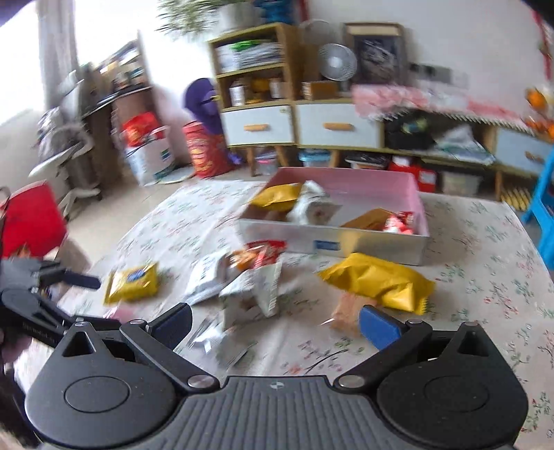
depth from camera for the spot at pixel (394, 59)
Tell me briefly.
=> Close to 91.4 centimeters.
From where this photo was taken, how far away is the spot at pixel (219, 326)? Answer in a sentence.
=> I'd say 25.4 centimeters.
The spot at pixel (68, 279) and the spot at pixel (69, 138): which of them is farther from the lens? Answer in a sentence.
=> The spot at pixel (69, 138) is more distant.
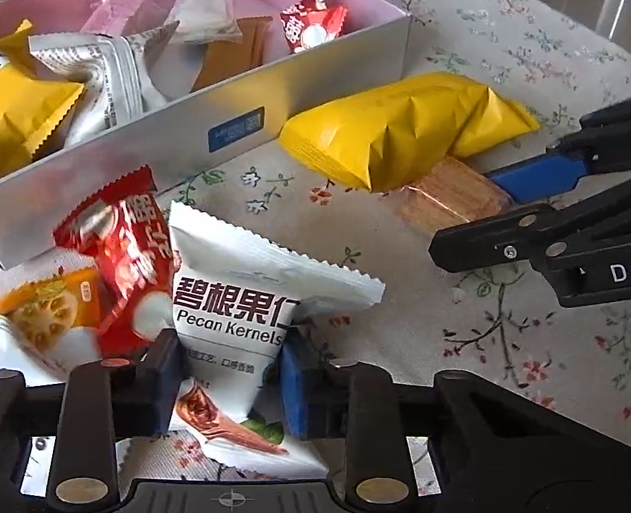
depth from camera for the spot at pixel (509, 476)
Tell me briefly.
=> Close to 6.5 centimeters.
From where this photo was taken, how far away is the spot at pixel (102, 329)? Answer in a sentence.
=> I'd say 16.8 centimeters.
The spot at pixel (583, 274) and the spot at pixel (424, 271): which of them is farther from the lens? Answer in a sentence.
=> The spot at pixel (424, 271) is more distant.
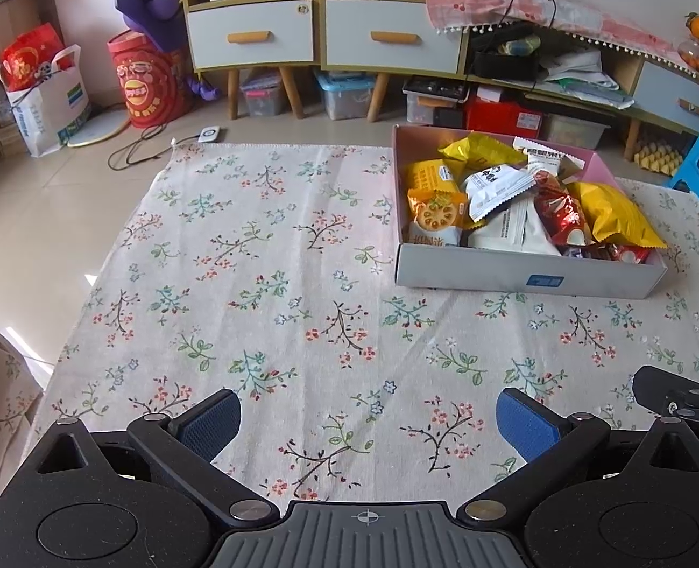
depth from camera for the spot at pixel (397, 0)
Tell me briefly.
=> Close to 83.9 centimeters.
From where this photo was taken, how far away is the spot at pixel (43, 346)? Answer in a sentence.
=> I'd say 70.5 centimeters.
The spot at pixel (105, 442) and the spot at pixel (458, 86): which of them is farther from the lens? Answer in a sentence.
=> The spot at pixel (458, 86) is more distant.
